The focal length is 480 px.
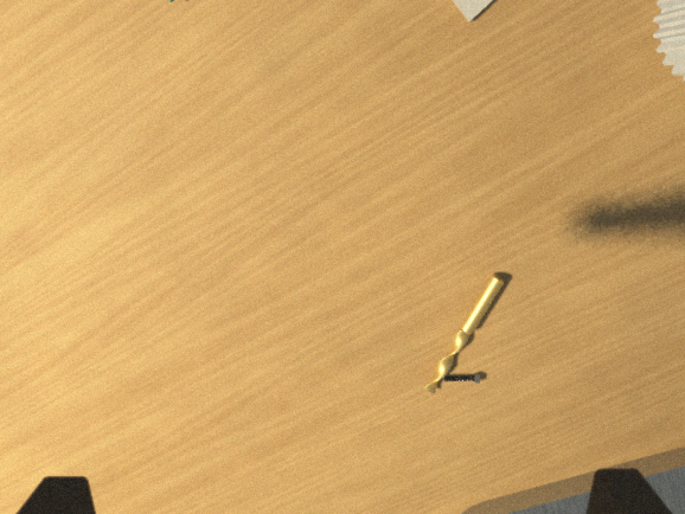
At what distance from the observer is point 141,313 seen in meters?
0.24

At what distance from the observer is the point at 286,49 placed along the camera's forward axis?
0.20 metres

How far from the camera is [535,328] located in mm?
237

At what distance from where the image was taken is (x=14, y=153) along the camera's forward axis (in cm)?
22.0

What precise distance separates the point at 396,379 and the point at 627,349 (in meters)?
0.12

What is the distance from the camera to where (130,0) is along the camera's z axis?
0.648 feet

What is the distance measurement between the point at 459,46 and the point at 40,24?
0.17m

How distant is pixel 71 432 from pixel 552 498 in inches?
10.61

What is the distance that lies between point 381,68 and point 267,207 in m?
0.08

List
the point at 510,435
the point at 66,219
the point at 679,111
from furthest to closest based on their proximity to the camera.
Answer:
the point at 510,435 → the point at 66,219 → the point at 679,111

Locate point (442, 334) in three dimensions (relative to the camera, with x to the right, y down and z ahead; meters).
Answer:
(0.051, 0.039, 0.241)

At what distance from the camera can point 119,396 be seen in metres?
0.26

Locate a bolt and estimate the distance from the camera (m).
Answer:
[463, 378], 0.245 m

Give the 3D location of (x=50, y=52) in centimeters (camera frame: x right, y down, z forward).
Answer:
(-12.4, -8.7, 20.6)

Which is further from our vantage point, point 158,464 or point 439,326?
point 158,464

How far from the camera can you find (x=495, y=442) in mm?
261

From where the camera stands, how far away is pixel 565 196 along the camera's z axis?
0.21 m

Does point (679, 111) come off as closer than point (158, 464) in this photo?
Yes
